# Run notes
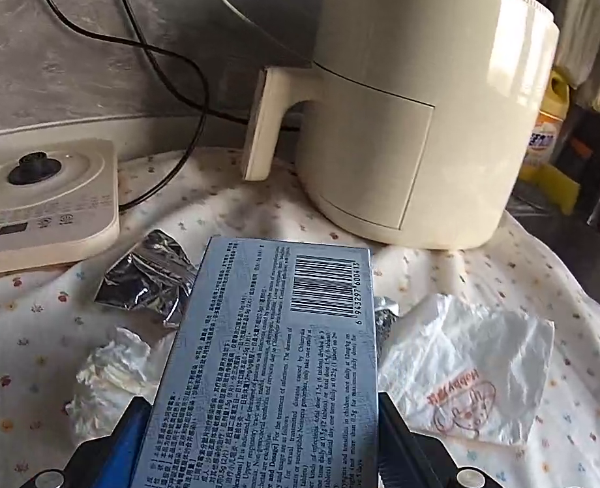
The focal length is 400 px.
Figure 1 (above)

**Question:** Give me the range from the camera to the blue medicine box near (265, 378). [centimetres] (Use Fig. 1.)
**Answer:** 10.7 cm

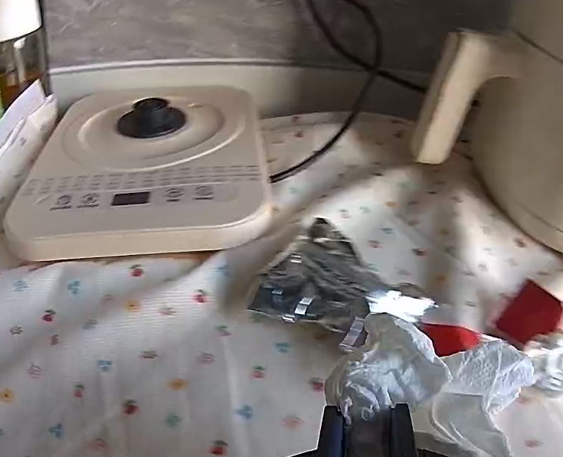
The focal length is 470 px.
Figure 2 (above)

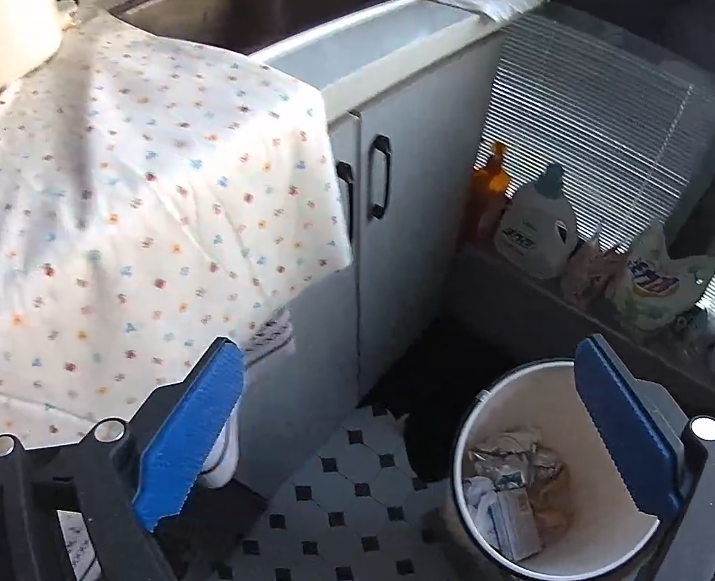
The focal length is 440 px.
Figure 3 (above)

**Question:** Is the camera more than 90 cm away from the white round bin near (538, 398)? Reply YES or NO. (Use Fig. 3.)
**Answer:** NO

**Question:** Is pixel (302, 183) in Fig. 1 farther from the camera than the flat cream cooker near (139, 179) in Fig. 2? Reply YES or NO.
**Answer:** YES

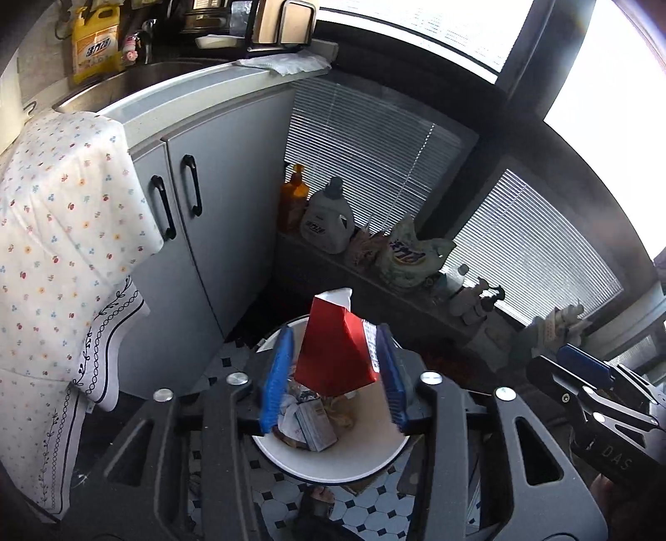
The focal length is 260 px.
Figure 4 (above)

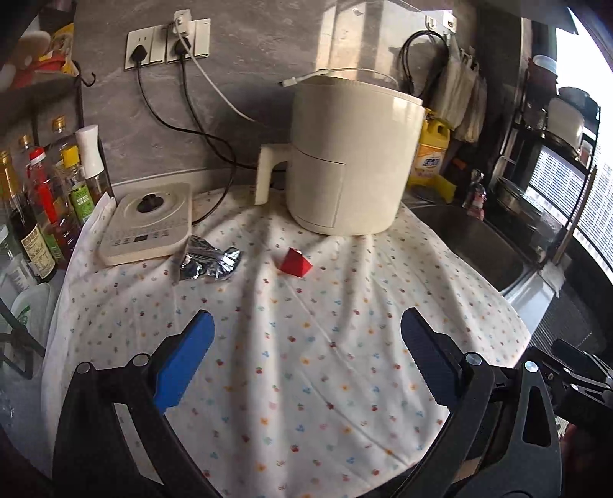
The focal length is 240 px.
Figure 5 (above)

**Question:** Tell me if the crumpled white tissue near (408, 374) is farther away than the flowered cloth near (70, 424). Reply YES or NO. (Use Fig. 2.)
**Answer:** NO

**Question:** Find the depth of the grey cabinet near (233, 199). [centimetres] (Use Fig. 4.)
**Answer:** 49.2 cm

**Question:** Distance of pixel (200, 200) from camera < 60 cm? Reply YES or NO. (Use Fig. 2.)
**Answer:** YES

